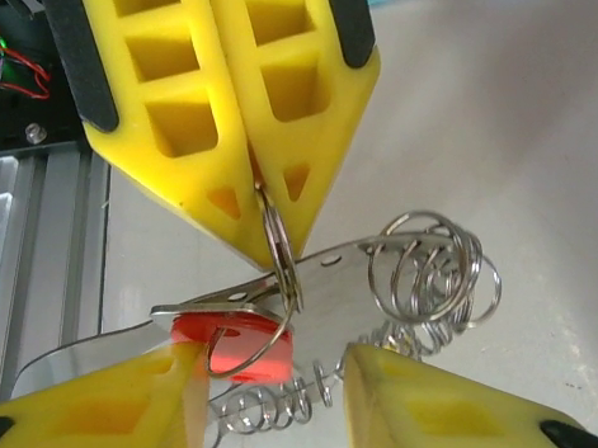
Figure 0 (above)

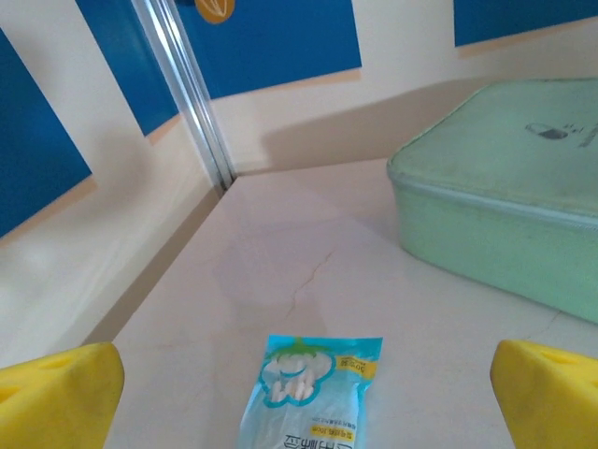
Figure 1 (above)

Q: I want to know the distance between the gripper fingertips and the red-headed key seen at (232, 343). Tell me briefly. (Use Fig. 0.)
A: Around 0.013 m, I'd say.
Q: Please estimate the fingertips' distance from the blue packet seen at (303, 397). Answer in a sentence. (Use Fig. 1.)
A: The fingertips are 0.171 m from the blue packet seen at (303, 397).
